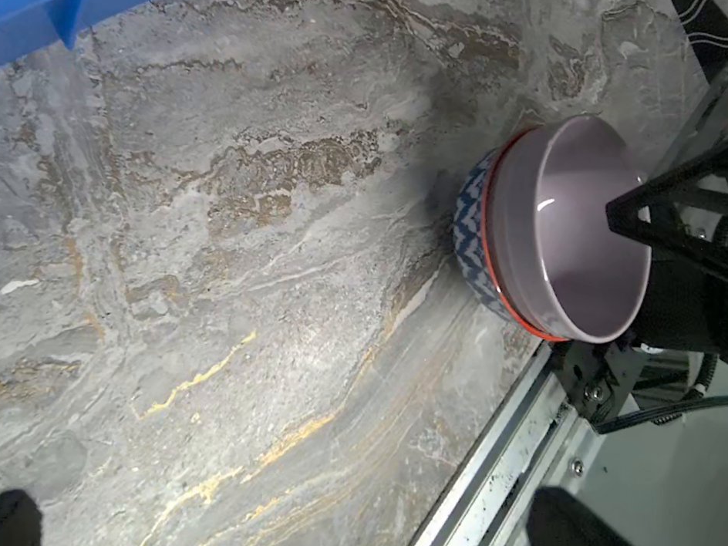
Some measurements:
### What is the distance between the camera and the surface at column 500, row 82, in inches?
15.1 in

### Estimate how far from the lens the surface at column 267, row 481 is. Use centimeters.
26.9 cm

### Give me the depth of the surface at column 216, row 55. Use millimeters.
258 mm

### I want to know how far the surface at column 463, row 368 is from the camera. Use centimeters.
35.4 cm

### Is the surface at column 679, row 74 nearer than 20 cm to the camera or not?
no

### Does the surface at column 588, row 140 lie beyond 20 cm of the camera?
yes

